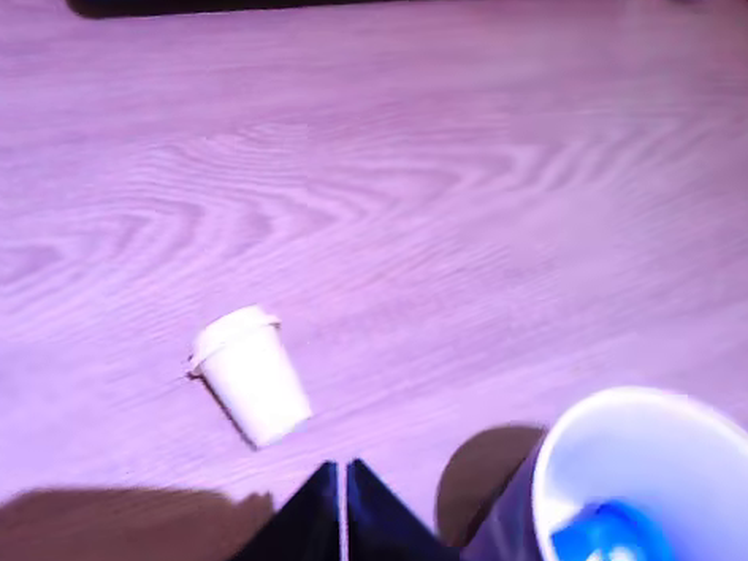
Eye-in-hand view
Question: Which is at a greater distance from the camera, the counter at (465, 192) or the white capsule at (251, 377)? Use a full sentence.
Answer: Looking at the counter at (465, 192) and the white capsule at (251, 377), the one further back is the counter.

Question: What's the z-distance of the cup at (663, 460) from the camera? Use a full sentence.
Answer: The distance between the lens and the cup at (663, 460) is 22.6 centimeters.

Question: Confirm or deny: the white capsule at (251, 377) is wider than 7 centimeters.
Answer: no

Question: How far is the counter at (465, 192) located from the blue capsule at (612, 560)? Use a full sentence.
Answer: The distance from the counter at (465, 192) to the blue capsule at (612, 560) is 18.6 centimeters.

